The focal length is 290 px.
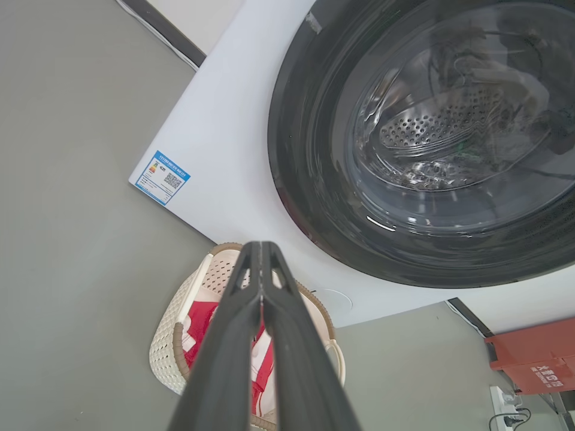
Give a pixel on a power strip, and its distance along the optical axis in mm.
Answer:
(505, 406), 1156 mm

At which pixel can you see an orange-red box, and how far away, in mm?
[565, 353], 1153 mm

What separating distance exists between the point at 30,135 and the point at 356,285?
0.657 meters

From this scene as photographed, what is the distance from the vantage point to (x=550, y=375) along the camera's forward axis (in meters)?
1.214

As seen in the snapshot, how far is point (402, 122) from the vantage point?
0.406 m

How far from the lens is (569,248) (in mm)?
412

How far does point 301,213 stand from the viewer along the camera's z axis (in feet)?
1.522

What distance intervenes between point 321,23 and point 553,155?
34.2 cm

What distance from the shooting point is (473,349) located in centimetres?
124.6

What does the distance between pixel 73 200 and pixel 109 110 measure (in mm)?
235

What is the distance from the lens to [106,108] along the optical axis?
22.77 inches

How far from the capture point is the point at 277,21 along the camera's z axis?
0.307 m

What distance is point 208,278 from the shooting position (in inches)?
18.35

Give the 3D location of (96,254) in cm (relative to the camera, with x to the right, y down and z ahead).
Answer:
(-31.1, 6.3, 45.1)

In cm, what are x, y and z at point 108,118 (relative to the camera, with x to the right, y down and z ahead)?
(-37.4, -20.4, 57.2)

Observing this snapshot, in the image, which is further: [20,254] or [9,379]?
[20,254]

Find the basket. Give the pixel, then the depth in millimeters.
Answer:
(171,341), 355 millimeters

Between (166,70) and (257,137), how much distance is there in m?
0.535

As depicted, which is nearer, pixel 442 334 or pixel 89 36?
pixel 89 36
